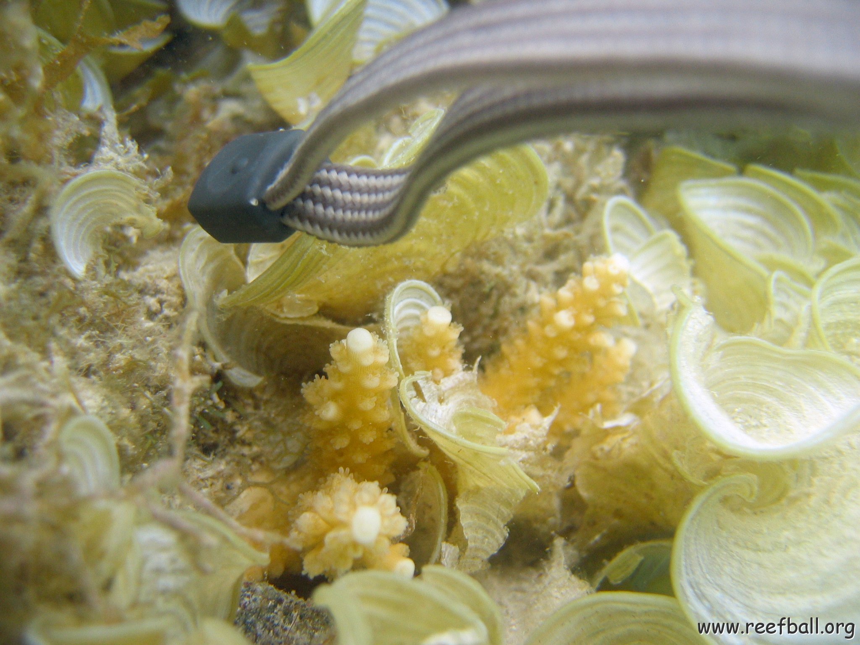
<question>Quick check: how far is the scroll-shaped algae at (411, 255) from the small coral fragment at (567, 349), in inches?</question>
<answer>approximately 1.0 in</answer>
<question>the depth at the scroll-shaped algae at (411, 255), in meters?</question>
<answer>approximately 0.074 m</answer>
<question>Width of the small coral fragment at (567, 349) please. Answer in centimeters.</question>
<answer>approximately 1.6 cm</answer>
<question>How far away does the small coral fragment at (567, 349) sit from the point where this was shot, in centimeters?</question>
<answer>approximately 7.8 cm</answer>
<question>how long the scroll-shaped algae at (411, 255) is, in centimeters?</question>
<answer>approximately 4.5 cm</answer>
